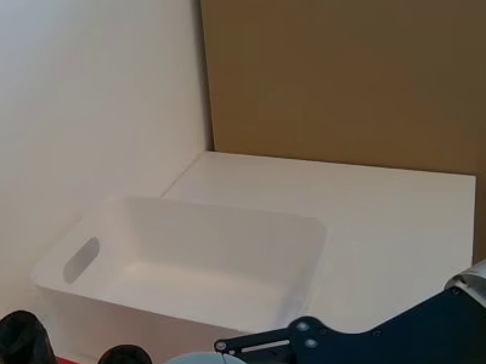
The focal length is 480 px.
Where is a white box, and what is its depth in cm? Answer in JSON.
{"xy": [164, 276], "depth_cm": 66.9}
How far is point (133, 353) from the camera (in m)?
0.351
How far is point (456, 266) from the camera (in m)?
0.626
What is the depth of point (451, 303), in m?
0.231
